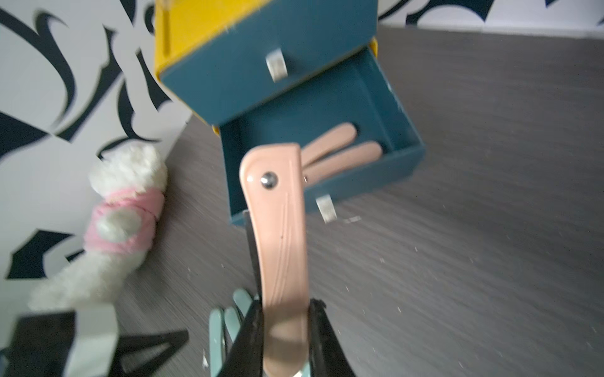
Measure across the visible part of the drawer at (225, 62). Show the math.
True span ≈ 15.6 cm
Opposite edges: (155, 62), (337, 62)
Span in pixels = 337 − 155 = 182 px
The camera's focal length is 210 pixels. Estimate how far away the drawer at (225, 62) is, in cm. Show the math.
Depth = focal length × true span ÷ span in pixels = 210 × 15.6 ÷ 182 = 18.0 cm
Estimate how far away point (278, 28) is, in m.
0.160
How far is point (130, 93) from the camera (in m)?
0.442
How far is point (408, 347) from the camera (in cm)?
23.8
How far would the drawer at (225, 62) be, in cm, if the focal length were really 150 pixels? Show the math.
Depth = focal length × true span ÷ span in pixels = 150 × 15.6 ÷ 182 = 12.9 cm
